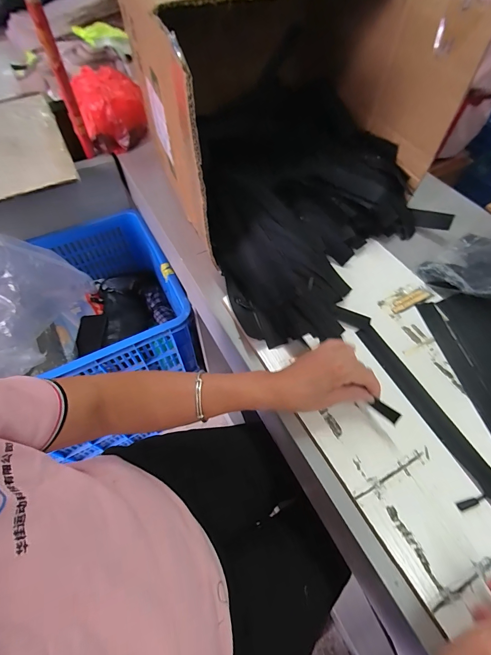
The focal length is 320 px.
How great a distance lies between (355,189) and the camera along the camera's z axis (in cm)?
56.1

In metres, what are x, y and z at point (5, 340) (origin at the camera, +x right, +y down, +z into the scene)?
(-0.507, 0.027, 0.677)

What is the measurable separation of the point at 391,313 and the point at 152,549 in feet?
1.453

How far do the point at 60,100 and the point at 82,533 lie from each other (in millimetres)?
1041

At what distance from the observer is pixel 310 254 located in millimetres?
509

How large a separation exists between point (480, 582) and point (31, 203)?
3.552 ft

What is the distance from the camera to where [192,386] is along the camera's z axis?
0.390 m

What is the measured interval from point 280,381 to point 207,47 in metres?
0.694

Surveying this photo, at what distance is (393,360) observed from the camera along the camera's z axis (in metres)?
0.474

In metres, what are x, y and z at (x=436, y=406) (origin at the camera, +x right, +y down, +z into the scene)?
(0.257, 0.106, 0.436)

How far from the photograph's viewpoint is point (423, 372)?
46.2 centimetres

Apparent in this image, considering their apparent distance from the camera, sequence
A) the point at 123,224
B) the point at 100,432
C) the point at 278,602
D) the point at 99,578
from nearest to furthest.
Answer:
1. the point at 99,578
2. the point at 100,432
3. the point at 278,602
4. the point at 123,224

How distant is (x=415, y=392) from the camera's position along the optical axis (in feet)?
1.467

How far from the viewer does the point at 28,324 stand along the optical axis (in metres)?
0.709

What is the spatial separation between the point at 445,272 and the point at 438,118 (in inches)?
9.62

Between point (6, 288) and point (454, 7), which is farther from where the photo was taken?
point (6, 288)

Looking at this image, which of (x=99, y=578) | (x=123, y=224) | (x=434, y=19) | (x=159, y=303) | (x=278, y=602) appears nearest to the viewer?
(x=99, y=578)

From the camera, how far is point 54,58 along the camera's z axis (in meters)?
0.528

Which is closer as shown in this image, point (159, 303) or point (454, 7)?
point (454, 7)

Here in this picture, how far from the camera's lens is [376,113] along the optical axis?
0.621 m

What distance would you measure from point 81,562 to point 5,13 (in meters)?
1.623

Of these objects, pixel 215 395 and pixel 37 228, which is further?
pixel 37 228

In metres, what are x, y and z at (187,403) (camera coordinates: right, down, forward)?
(-0.070, 0.092, 0.391)
